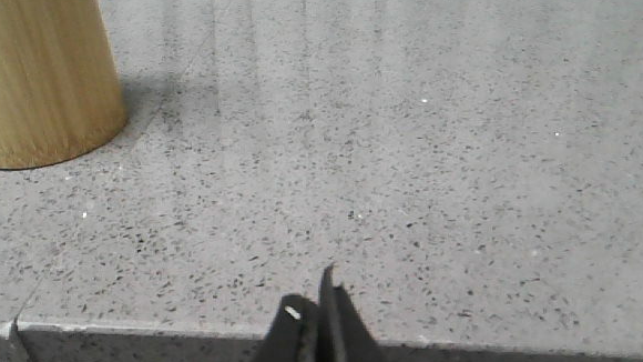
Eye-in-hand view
In 3D, how far are the fingertips from the bamboo cylinder? Answer in inches. Leave out the unit. 7.6
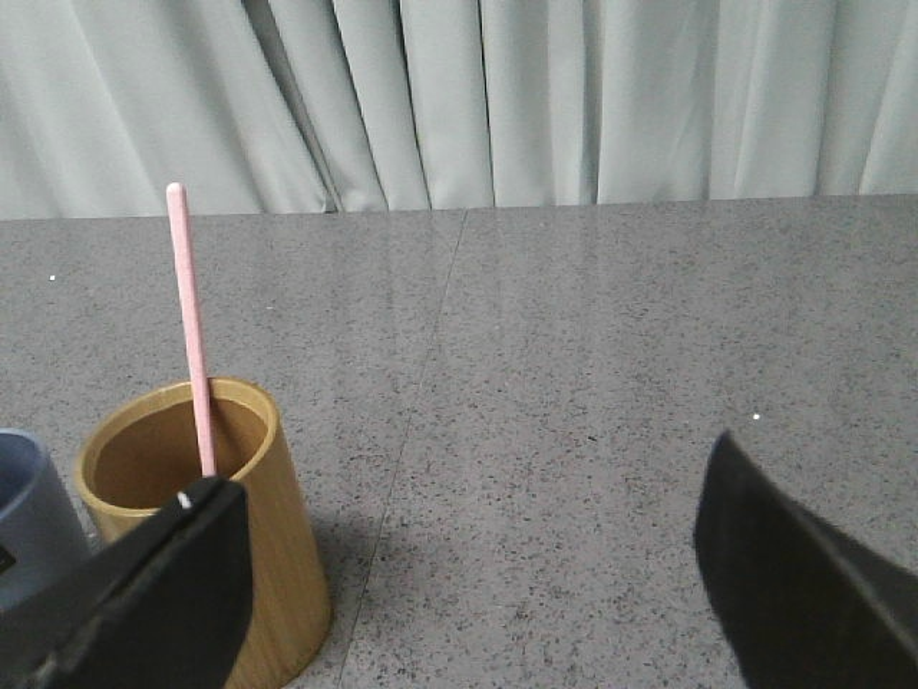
In 3D, how far are the fingertips from the blue cup? Answer in inches. Leave out the unit. 11.2
